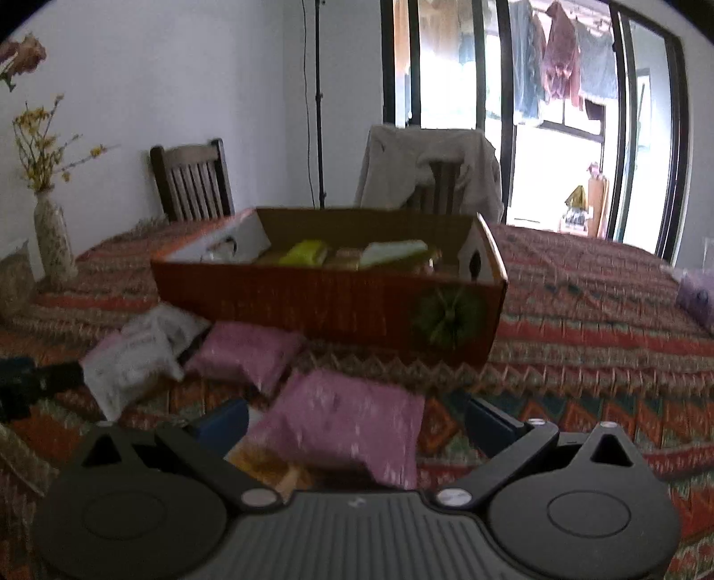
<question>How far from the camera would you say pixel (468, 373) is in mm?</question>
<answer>~243 mm</answer>
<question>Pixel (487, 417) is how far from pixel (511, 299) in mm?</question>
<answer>~279 mm</answer>
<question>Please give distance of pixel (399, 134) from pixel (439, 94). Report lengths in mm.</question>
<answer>~992 mm</answer>
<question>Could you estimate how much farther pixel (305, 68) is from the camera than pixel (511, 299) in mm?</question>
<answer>~1158 mm</answer>
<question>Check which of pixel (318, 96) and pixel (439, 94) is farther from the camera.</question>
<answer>Pixel (439, 94)</answer>
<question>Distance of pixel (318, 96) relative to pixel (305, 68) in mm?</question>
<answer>~336 mm</answer>
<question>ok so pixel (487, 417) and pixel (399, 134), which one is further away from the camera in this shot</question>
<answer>Pixel (399, 134)</answer>
